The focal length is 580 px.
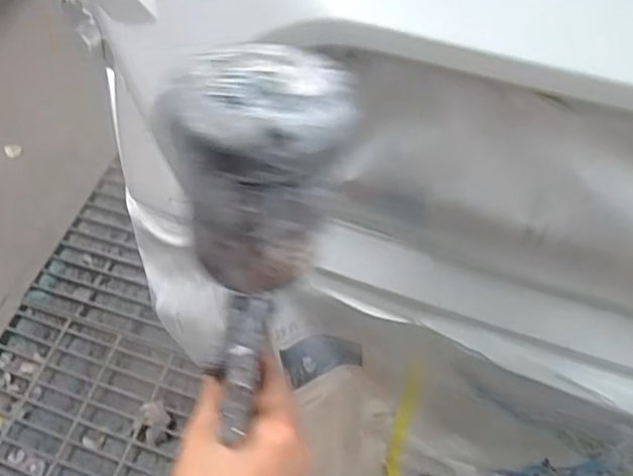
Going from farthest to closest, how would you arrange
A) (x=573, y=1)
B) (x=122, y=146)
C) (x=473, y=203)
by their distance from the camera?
(x=122, y=146), (x=473, y=203), (x=573, y=1)

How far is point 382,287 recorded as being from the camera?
0.507 metres

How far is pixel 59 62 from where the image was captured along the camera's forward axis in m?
1.496

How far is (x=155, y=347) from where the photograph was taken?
46.06 inches

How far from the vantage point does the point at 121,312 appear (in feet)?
3.975

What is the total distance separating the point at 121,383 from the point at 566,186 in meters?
1.006

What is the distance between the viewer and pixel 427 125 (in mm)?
364

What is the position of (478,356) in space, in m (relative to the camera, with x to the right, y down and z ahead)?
(0.138, 0.101, 0.497)

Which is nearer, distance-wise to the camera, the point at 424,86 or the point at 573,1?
the point at 573,1

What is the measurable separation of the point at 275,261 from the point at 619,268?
0.752ft

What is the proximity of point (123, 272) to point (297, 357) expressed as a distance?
0.776 metres

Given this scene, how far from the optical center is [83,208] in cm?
134.0

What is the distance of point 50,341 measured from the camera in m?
1.189

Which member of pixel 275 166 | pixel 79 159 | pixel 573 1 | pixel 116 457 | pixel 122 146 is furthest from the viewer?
pixel 79 159

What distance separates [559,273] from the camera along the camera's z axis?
42.0 centimetres

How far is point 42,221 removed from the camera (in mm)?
1342

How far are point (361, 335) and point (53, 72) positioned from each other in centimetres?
127.6

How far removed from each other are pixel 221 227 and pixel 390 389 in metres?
0.395

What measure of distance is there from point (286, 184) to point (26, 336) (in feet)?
3.616

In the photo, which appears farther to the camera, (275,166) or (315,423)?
(315,423)

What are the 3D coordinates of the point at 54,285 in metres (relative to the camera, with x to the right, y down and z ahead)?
(-0.561, 0.103, 1.250)

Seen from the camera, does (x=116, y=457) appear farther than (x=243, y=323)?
Yes

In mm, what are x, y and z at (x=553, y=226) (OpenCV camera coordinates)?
(152, -7, 373)
